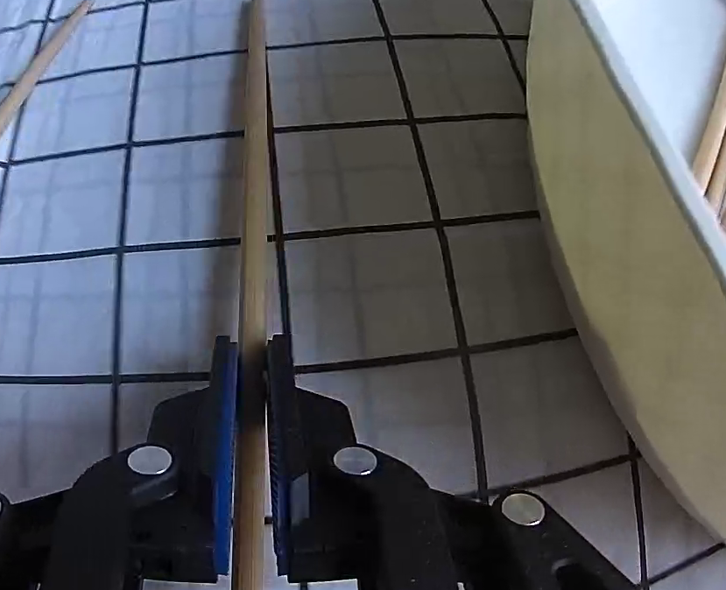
Input: From where the camera is, is the surface at (250, 47) the more distant one compared to the surface at (408, 326)? Answer yes or no.
Output: yes
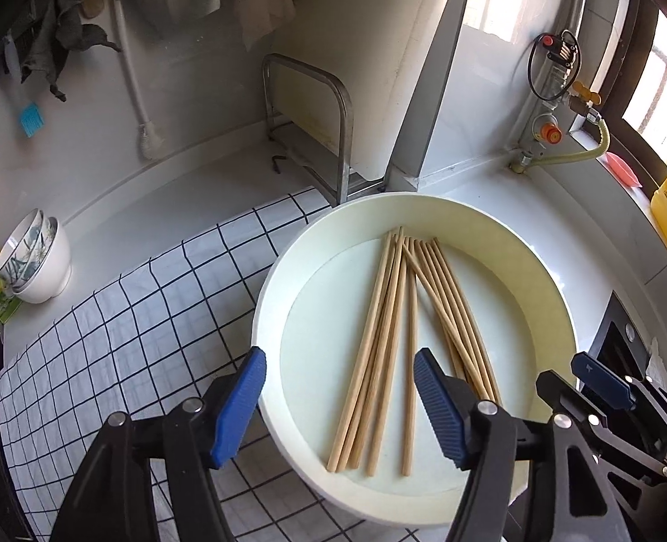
Input: From where the camera is, is the surface at (205, 242) the more distant one compared to the surface at (378, 114)? Answer yes or no.
Output: yes
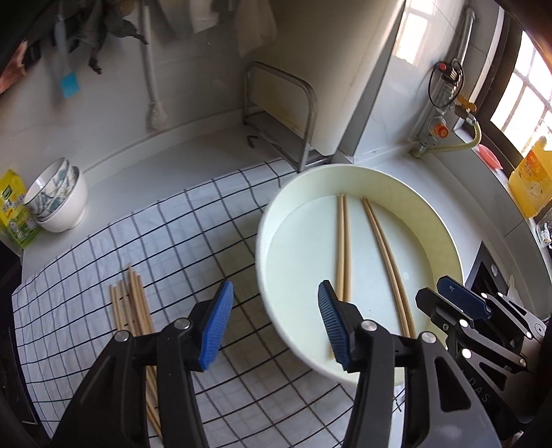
Input: From where the camera is, is the surface at (183, 218) the more distant one compared to the surface at (319, 395)? Answer yes or no.
Output: yes
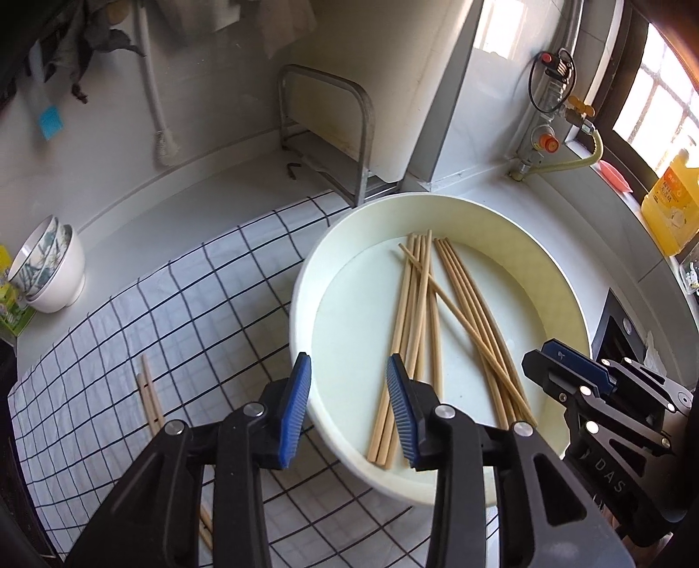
Input: From where the camera is, is the surface at (273, 505) the more distant one compared to the surface at (165, 147)? Answer yes or no.
Output: no
